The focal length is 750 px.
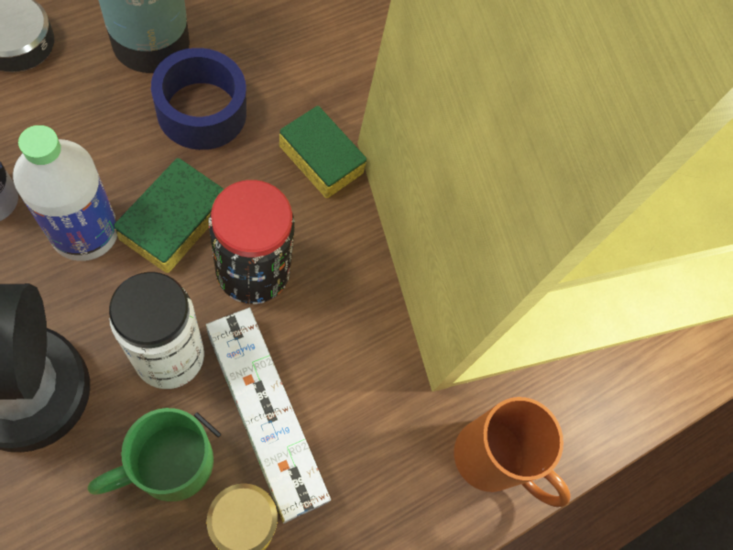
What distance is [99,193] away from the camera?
68.7 cm

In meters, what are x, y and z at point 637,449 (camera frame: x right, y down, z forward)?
(0.278, 0.179, 0.766)

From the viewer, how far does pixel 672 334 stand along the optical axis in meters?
0.82

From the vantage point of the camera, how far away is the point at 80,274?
2.475ft

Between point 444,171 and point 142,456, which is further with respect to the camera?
point 142,456

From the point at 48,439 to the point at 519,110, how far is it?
503mm

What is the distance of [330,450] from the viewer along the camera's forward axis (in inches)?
28.51

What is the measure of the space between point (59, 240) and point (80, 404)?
15.8cm

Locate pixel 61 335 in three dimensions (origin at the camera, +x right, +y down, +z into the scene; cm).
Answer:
(-29.8, 5.9, 73.0)

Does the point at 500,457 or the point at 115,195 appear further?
the point at 115,195

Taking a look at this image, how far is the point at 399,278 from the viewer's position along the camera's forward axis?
79.2 cm

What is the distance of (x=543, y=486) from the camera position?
29.12 inches

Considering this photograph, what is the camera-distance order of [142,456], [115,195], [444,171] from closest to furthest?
[444,171], [142,456], [115,195]

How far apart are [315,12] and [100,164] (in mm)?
322

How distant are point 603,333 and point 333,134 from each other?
0.36 m

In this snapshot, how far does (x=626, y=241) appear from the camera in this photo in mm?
503

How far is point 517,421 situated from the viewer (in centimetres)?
72.0

